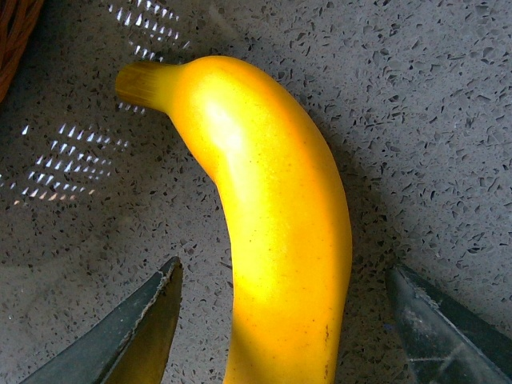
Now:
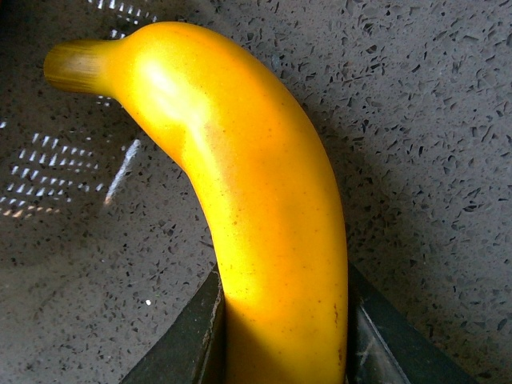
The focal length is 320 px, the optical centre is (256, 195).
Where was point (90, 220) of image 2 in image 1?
[111, 233]
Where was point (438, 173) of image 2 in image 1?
[447, 216]
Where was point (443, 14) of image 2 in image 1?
[461, 73]
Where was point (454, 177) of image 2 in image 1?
[461, 221]
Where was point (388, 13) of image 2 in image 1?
[411, 67]
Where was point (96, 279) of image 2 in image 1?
[113, 290]
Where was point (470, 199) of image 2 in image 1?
[474, 242]
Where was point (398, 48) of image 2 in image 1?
[418, 100]
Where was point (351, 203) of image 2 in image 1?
[366, 237]
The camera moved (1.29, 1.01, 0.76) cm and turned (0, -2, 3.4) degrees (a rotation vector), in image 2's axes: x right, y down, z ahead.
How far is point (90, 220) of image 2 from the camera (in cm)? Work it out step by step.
Match in image 1: (111, 233)
Lens distortion: small
Without the rotation = (111, 233) rotated by (0, 2, -3.4) degrees = (127, 241)
Shift in x = 127 - 90 = 37 px
Pixels from centre = 127 - 256 = -129 px
Depth = (focal length * move right - pixels from centre * move ahead) / shift = (320 * 1.29 - (-129) * 0.76) / 37 = (412.8 - (-98.04)) / 37 = 510.84 / 37 = 13.8 cm
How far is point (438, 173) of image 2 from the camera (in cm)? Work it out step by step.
Match in image 1: (447, 216)
Lens distortion: small
Without the rotation = (447, 216) rotated by (0, 2, -3.4) degrees = (463, 205)
Shift in y = 205 - 173 = 32 px
Pixels from centre = 205 - 195 = 10 px
Depth = (focal length * move down - pixels from centre * move ahead) / shift = (320 * 1.01 - 10 * 0.76) / 32 = (323.2 - 7.6) / 32 = 315.6 / 32 = 9.9 cm
